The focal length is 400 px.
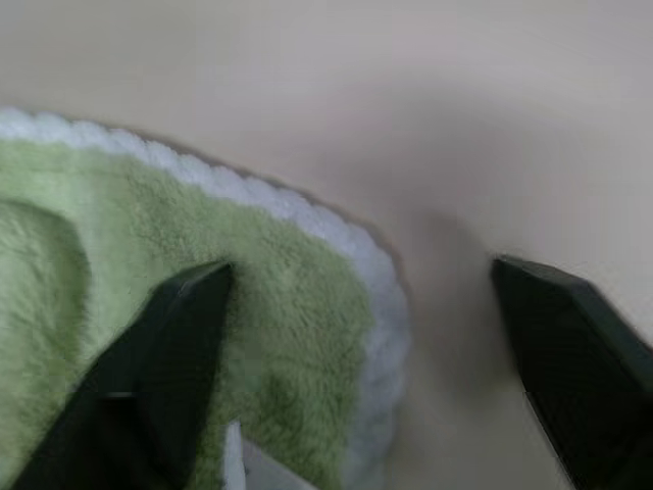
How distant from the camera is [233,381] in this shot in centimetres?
9.0

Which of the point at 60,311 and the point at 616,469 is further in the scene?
the point at 60,311

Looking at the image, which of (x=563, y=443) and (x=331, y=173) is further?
(x=331, y=173)

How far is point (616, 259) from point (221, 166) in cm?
10.3

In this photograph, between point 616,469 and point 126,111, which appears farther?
point 126,111

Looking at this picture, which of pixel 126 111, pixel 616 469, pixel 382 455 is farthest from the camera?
pixel 126 111

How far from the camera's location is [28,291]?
3.54 inches

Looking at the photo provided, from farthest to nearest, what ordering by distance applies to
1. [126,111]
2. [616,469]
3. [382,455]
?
[126,111] → [382,455] → [616,469]

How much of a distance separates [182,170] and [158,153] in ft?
0.034

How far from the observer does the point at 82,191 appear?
10.1 centimetres

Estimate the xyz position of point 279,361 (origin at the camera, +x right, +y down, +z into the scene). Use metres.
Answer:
(-0.010, 0.026, 0.090)

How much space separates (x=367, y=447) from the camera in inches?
3.32

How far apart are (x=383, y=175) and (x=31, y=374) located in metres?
0.095

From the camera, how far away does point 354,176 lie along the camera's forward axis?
0.109 meters

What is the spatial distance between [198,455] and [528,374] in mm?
67

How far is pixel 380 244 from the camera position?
0.327 ft

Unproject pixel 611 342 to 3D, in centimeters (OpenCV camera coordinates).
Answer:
(4.4, 1.5, 6.1)

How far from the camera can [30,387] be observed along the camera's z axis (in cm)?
8.6

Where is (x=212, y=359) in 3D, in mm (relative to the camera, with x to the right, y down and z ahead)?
(-24, 25, 86)

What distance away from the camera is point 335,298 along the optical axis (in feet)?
0.297

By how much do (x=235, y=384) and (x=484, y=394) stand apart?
0.181 ft

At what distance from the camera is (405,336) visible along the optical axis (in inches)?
3.67

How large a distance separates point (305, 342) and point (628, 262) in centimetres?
7.8
